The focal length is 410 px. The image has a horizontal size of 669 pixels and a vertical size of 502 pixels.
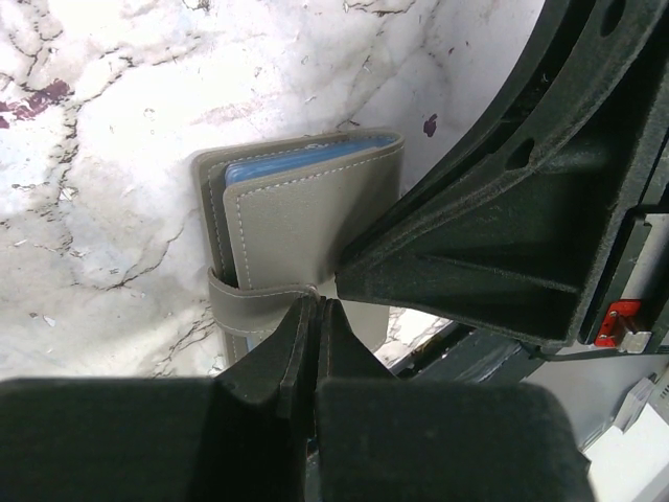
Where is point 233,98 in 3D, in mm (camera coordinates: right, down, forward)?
(-34, -51, 131)

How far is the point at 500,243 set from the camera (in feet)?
0.412

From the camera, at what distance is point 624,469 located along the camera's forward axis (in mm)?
814

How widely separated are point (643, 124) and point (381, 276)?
3.27 inches

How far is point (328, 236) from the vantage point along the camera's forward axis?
0.150 meters

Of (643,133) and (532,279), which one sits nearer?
(643,133)

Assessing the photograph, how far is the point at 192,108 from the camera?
0.414 ft

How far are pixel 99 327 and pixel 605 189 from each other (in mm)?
163

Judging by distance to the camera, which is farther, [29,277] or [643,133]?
[29,277]

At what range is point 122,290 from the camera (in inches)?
5.60

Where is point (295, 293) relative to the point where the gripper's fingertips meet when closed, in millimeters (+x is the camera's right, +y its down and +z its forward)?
(-9, -5, 1)

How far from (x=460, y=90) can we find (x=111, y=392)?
0.183 meters

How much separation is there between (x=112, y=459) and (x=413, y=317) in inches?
8.88

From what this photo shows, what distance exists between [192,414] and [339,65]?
0.138m

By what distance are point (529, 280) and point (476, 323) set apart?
0.025m

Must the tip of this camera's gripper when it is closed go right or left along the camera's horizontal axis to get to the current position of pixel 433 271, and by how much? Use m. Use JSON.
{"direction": "right", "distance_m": 0.039}

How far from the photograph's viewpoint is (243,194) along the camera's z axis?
0.410 feet

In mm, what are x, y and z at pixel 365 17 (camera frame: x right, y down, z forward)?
(9, -83, 141)

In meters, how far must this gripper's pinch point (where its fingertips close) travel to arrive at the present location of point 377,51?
0.096

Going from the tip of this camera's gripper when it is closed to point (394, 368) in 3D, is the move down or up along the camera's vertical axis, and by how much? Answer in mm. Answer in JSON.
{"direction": "down", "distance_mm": 56}

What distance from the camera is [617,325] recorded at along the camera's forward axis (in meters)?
0.119

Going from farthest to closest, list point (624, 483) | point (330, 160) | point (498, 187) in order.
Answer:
point (624, 483) → point (330, 160) → point (498, 187)

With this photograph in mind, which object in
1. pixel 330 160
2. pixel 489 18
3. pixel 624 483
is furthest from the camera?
pixel 624 483

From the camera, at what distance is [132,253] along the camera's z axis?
138mm

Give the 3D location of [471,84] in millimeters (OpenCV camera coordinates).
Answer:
(60, -76, 181)

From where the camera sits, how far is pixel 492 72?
18.4cm
